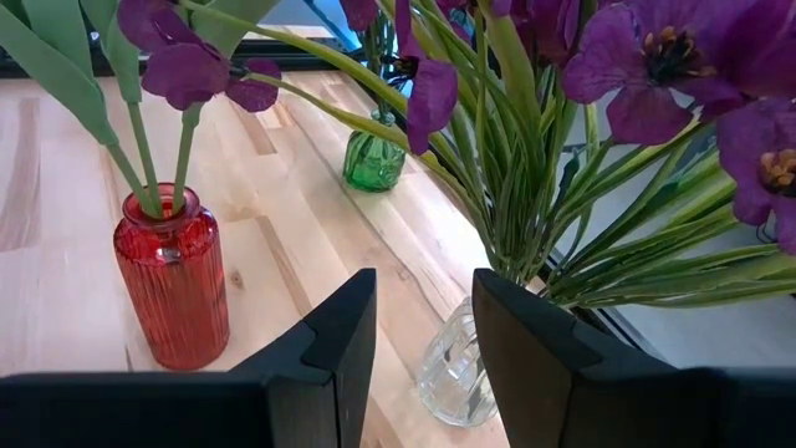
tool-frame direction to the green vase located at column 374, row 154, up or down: down
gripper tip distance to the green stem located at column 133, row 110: 6.6 inches
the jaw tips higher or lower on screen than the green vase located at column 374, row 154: lower
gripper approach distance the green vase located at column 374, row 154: 13.3 inches
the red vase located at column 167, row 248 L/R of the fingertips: left
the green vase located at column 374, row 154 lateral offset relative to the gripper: left 1.3 inches
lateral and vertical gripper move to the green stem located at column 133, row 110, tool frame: left 5.2 inches / up 1.5 inches
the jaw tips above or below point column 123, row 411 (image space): above
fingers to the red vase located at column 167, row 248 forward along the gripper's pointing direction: 3.8 inches
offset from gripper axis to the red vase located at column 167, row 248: left 5.2 inches / down 1.3 inches
